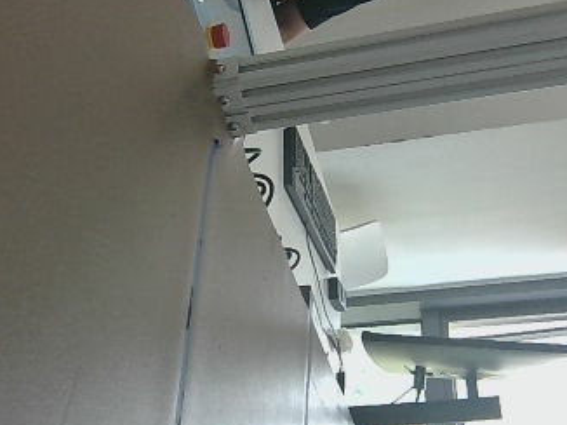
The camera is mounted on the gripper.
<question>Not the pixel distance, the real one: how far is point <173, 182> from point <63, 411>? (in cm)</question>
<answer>21.9 centimetres</answer>
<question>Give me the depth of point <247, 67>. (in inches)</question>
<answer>26.3 inches</answer>
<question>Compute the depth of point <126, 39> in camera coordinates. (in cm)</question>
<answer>50.8 centimetres</answer>
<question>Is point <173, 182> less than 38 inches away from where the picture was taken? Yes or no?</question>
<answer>Yes</answer>
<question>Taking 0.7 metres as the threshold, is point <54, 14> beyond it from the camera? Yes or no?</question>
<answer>No</answer>
